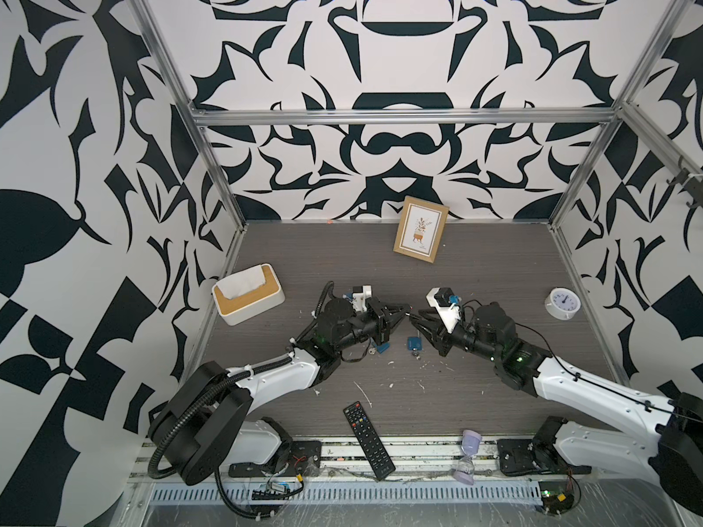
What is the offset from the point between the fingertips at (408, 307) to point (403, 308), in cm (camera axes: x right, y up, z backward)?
-1.3, -0.1, 0.5
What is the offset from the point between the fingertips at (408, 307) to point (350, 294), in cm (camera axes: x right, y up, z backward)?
-13.9, 2.9, -0.8
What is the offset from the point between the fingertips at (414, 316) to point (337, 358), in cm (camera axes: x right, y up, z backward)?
-16.5, -6.2, 11.4
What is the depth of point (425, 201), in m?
1.059
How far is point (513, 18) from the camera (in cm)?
78.5
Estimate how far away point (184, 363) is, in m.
0.942
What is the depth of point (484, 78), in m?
0.898
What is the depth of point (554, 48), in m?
0.833
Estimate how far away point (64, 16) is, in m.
0.589
